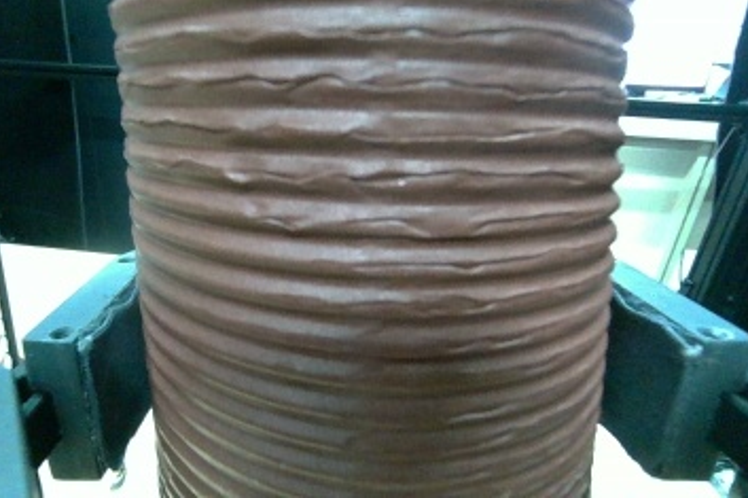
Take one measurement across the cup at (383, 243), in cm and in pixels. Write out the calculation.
Physical size ≈ 6.3 cm
Edge pixels: (136, 243), (609, 243)
Apparent size = 609 − 136 = 473 px
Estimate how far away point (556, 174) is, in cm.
5.3
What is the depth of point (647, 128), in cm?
138.7
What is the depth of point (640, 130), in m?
1.392
